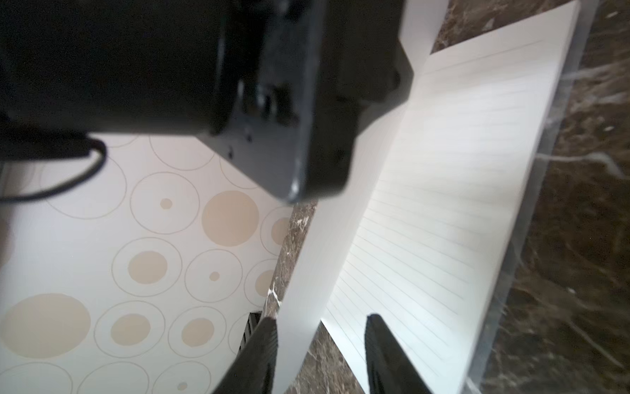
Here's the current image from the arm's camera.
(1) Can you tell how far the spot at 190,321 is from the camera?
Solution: 474 millimeters
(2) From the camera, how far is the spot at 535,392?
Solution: 102 millimeters
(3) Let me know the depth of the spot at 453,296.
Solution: 142 millimeters
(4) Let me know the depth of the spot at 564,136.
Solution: 112 millimeters
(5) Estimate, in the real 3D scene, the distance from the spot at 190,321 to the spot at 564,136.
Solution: 573 millimeters
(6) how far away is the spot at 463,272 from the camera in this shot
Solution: 140 millimeters
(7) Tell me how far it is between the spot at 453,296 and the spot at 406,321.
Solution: 42 millimeters
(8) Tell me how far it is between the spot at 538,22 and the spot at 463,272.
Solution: 142 millimeters
